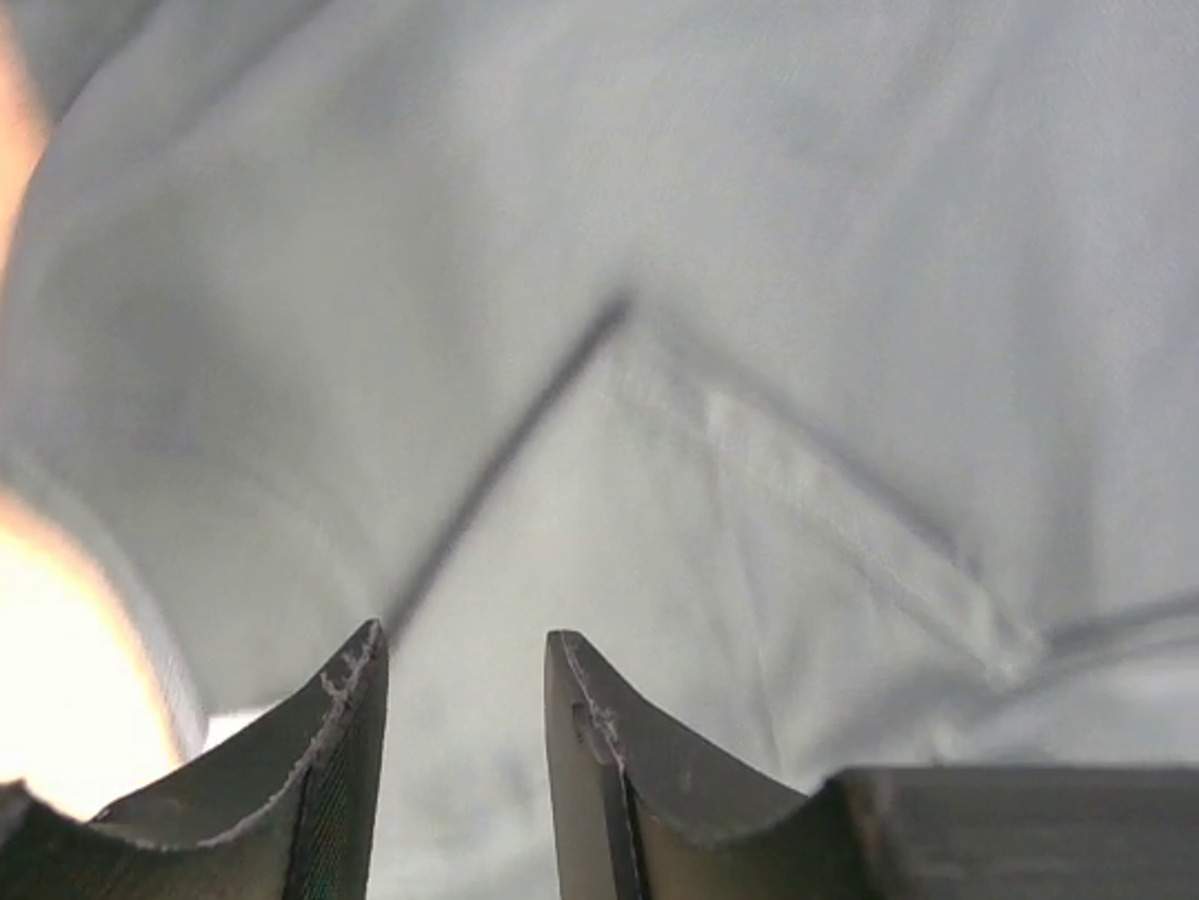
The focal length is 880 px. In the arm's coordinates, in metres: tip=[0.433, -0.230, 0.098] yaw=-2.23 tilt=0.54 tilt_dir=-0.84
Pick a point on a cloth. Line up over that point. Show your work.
Cloth: at (738, 341)
Going straight down, the gripper lands at: (439, 498)
Gap right in the image ≈ 0.077 m
Gap up in the image ≈ 0.039 m
Image right, in the arm's axes = (cos(yaw), sin(yaw)) = (cos(-2.23), sin(-2.23)) = (-0.612, -0.790)
Image up, in the arm's axes = (-sin(yaw), cos(yaw)) = (0.790, -0.612)
Move = gap right × image right + gap up × image up = 0.077 × (-0.612, -0.790) + 0.039 × (0.790, -0.612) = (-0.016, -0.085) m
New position = tip + move = (0.433, -0.230) + (-0.016, -0.085) = (0.417, -0.315) m
Distance to move = √((-0.016)² + (-0.085)²) = 0.086 m
Lined up already (within 0.02 m)? 0.086 ≥ 0.02, so no
